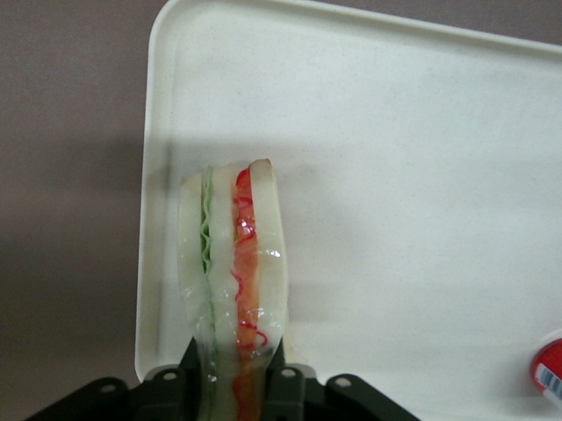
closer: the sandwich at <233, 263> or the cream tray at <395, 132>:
the sandwich
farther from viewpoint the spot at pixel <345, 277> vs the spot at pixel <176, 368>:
the spot at pixel <345, 277>
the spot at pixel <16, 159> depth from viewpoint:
20.6 cm
